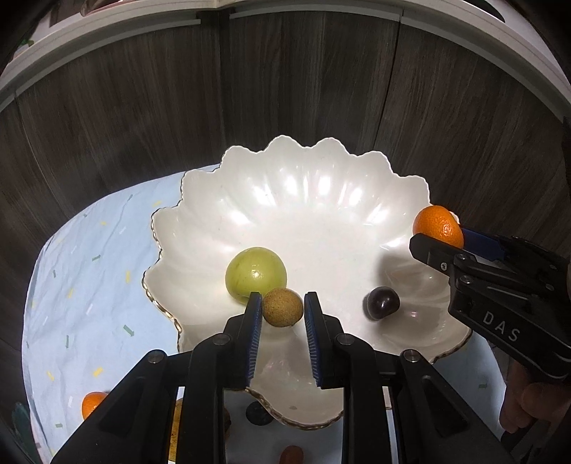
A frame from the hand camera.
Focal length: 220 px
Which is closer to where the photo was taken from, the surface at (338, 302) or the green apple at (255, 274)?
The green apple at (255, 274)
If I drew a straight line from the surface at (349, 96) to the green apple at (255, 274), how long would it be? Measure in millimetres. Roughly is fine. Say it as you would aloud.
Three hundred twenty-two millimetres
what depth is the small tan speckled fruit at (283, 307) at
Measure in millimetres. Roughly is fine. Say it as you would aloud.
One hundred four millimetres
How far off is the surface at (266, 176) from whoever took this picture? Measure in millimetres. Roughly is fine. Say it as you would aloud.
Two hundred fifty millimetres
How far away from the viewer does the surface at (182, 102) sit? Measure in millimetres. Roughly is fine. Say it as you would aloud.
Three hundred seventy-two millimetres
